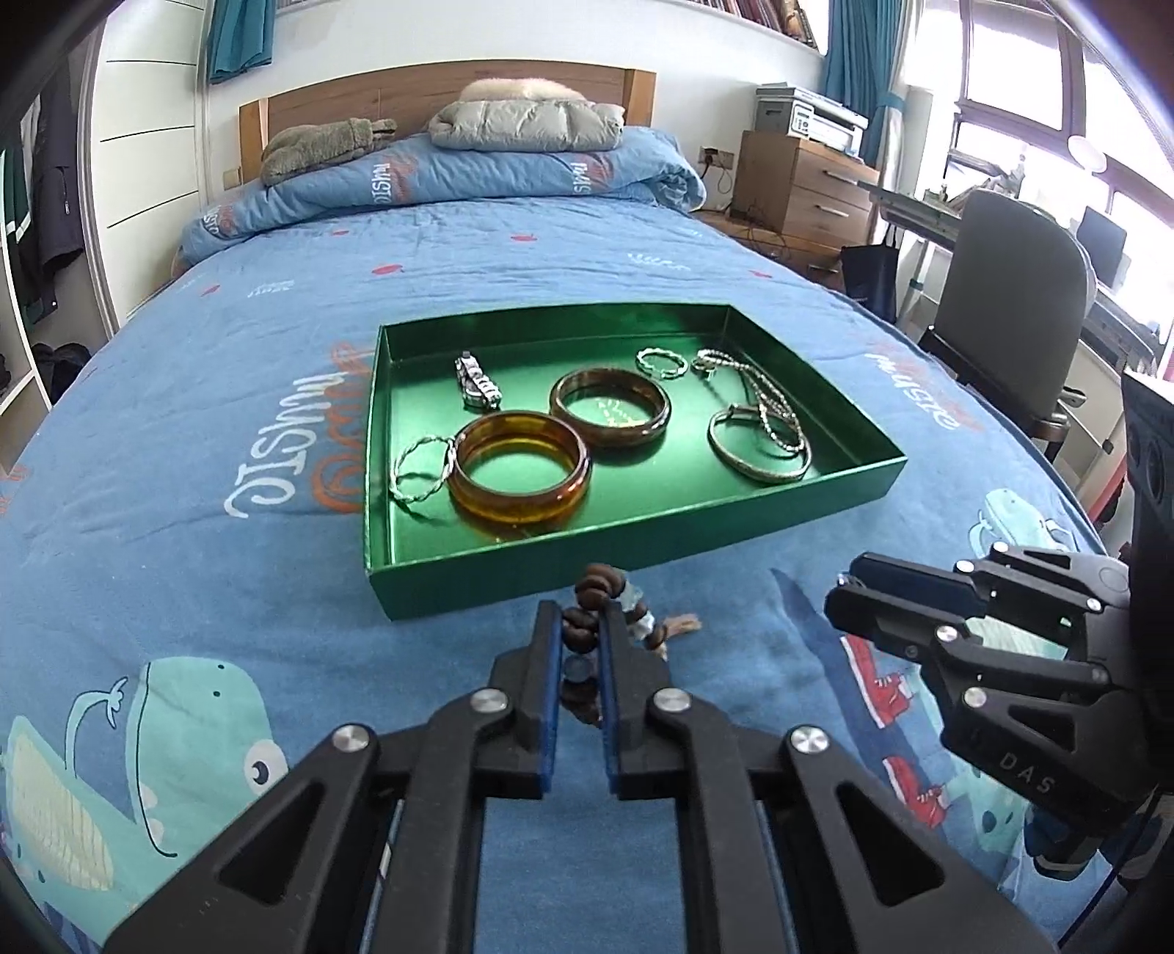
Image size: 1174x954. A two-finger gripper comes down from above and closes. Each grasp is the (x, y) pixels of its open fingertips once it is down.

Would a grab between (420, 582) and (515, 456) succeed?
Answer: No

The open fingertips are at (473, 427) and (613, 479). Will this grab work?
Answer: Yes

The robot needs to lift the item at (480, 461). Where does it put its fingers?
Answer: [[432, 472], [605, 467]]

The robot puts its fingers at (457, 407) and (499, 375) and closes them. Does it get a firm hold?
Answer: No

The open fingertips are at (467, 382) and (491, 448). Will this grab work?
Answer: No

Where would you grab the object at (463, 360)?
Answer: [[451, 363], [509, 415]]

